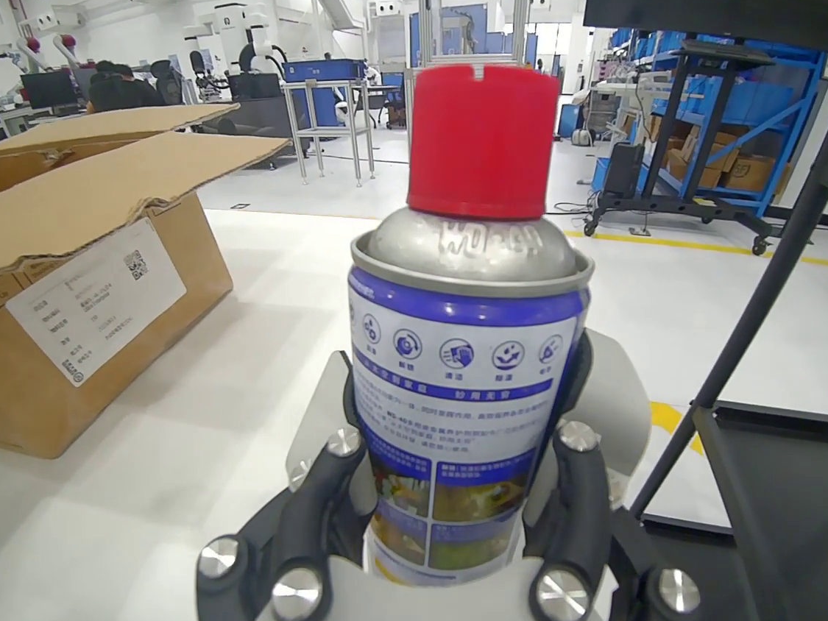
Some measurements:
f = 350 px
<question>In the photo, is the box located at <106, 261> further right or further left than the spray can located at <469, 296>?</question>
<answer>left</answer>
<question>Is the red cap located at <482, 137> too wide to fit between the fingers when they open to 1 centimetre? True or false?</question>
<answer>true</answer>
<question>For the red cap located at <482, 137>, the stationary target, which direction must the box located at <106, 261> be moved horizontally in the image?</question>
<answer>right</answer>
